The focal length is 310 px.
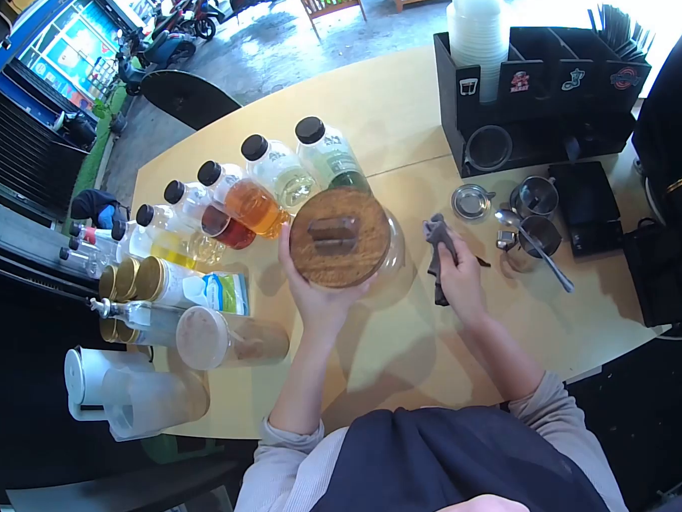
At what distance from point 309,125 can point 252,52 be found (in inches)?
157.03

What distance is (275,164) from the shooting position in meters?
0.536

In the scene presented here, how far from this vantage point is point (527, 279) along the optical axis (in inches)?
18.28

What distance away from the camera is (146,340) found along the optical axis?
54.6 cm

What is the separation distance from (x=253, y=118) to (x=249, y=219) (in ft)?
1.179

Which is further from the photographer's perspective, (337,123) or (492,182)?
(337,123)

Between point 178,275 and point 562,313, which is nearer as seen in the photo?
point 562,313

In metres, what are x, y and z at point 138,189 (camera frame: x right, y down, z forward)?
(-0.711, -0.230, 0.887)

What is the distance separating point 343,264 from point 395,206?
0.281 m

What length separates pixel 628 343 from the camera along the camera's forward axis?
14.50 inches

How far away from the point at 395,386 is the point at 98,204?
273.4cm

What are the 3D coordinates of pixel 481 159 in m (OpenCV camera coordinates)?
(0.267, -0.190, 0.528)

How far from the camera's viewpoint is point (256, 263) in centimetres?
64.5

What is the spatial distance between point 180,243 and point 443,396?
0.652 meters

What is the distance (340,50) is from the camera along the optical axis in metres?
2.658

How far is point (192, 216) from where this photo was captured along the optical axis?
56.4cm

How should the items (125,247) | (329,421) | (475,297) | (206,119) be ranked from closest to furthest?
(475,297)
(329,421)
(125,247)
(206,119)

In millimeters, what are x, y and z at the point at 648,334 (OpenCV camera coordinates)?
(591, 153, 355)

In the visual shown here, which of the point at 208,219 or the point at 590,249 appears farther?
the point at 208,219

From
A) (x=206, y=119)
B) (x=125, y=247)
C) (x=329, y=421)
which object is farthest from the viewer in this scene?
(x=206, y=119)

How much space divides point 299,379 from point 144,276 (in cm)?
37.6

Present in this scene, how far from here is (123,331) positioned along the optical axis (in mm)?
502

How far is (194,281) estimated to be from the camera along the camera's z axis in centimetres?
57.2
